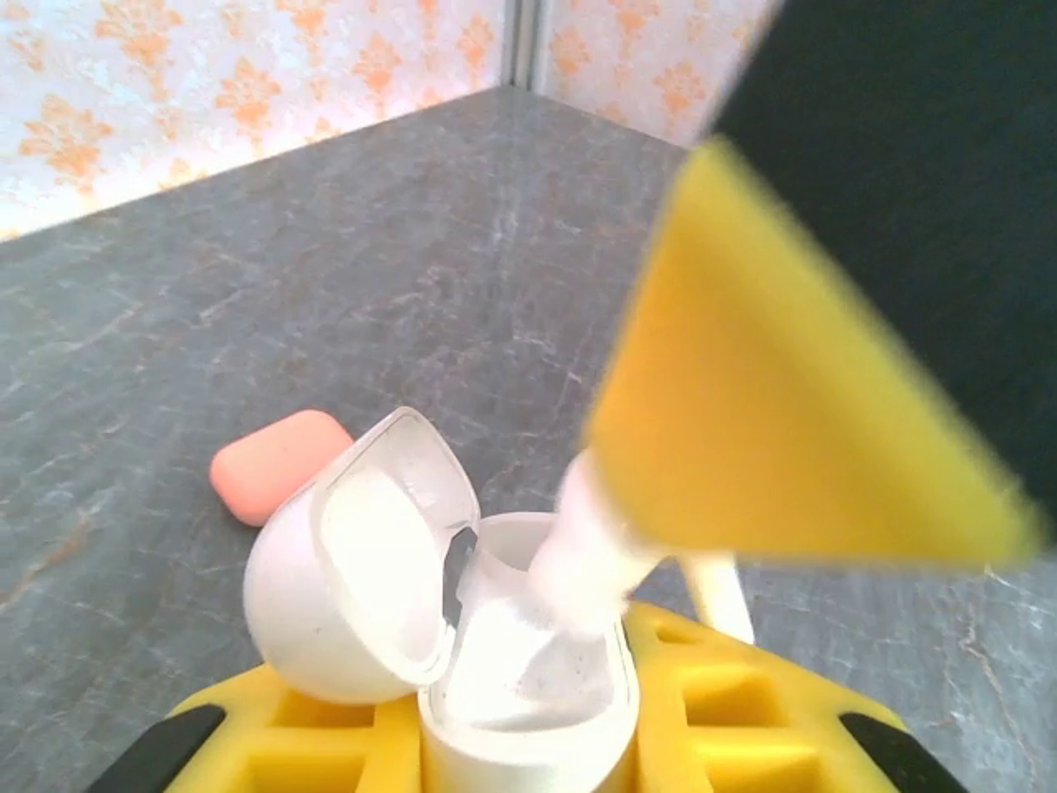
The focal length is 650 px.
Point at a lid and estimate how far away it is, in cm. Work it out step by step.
Pixel: (393, 512)
Edges: (344, 455), (456, 624)
Size in pixels = √((456 - 344)² + (624 - 455)²) = 203 px
True size ≈ 2.2 cm
Depth = focal length × true size / size in pixels = 650 × 2.2 / 203 = 7.0 cm
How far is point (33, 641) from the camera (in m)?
0.233
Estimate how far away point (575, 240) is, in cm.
48.2
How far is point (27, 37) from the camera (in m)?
0.405
